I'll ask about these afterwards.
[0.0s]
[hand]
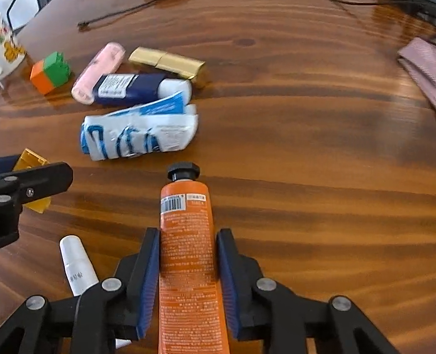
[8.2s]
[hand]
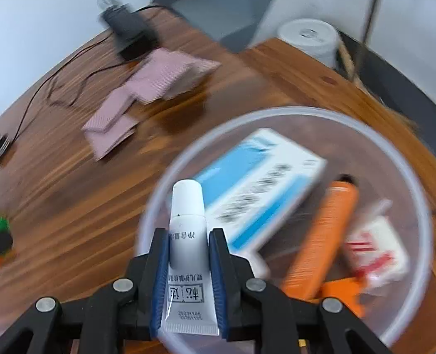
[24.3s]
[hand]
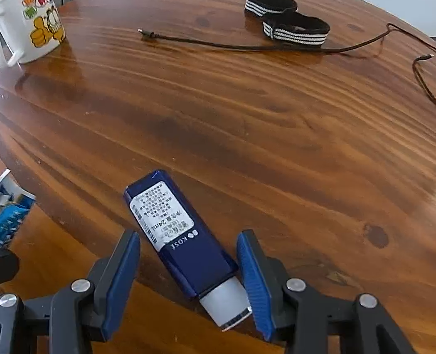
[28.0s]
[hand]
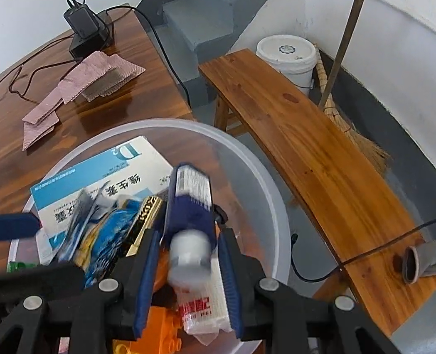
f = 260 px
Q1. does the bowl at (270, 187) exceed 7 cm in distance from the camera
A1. yes

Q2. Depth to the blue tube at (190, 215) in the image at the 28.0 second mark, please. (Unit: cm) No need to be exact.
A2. ~12 cm

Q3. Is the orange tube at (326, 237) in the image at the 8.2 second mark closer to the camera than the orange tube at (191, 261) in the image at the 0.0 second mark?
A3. no

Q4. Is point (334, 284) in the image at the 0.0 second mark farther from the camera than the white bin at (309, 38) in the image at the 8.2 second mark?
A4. no

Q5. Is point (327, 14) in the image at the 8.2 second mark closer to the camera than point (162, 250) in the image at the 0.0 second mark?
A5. no

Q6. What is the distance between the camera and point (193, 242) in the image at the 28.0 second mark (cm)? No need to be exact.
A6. ~11 cm

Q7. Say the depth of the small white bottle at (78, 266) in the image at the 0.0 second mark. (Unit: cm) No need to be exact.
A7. ~13 cm

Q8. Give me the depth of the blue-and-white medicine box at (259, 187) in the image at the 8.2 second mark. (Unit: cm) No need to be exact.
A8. ~18 cm

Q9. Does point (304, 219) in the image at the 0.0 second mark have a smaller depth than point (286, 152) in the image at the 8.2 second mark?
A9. yes

